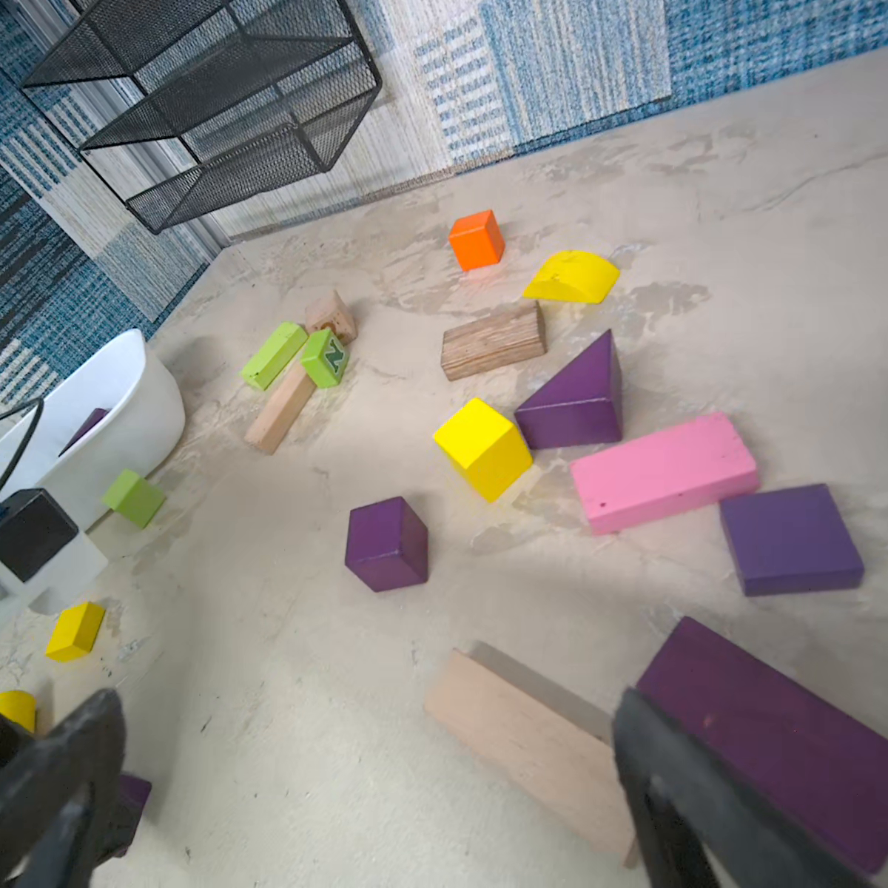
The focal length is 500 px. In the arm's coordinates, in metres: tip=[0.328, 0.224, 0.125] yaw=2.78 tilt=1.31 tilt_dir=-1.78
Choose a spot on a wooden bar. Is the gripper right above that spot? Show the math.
Wooden bar: pixel (522, 739)
Where the gripper would land: (544, 837)
Offset right in the image ≈ 0.002 m
Offset up in the image ≈ 0.023 m
Image right, in the arm's axes = (cos(yaw), sin(yaw)) = (cos(2.78), sin(2.78)) = (-0.935, 0.354)
Image up, in the arm's axes = (-sin(yaw), cos(yaw)) = (-0.354, -0.935)
Move = offset right × image right + offset up × image up = 0.002 × (-0.935, 0.354) + 0.023 × (-0.354, -0.935) = (-0.010, -0.021) m
Goal = tip + move = (0.328, 0.224) + (-0.010, -0.021) = (0.318, 0.203) m
Distance to move = √((-0.010)² + (-0.021)²) = 0.023 m
Lined up (within 0.02 m)? 0.023 ≥ 0.02, so no
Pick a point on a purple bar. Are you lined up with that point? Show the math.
Purple bar: pixel (782, 739)
Where the gripper would land: (544, 837)
Offset right in the image ≈ 0.073 m
Offset up in the image ≈ 0.013 m
Image right, in the arm's axes = (cos(yaw), sin(yaw)) = (cos(2.78), sin(2.78)) = (-0.935, 0.354)
Image up, in the arm's axes = (-sin(yaw), cos(yaw)) = (-0.354, -0.935)
Move = offset right × image right + offset up × image up = 0.073 × (-0.935, 0.354) + 0.013 × (-0.354, -0.935) = (-0.073, 0.014) m
Goal = tip + move = (0.328, 0.224) + (-0.073, 0.014) = (0.255, 0.238) m
Distance to move = √((-0.073)² + 0.014²) = 0.074 m
Lined up (within 0.02 m)? 0.074 ≥ 0.02, so no
